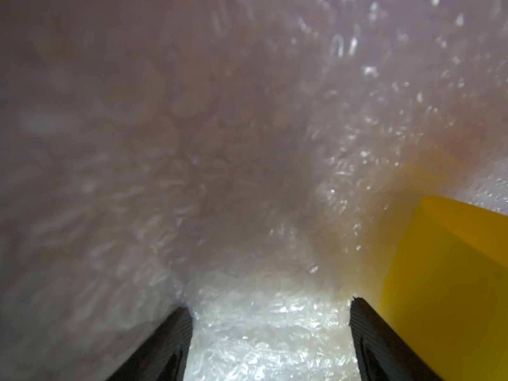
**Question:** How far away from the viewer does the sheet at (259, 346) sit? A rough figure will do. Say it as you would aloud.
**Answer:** Eleven centimetres

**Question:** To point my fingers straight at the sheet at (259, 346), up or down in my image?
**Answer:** Down

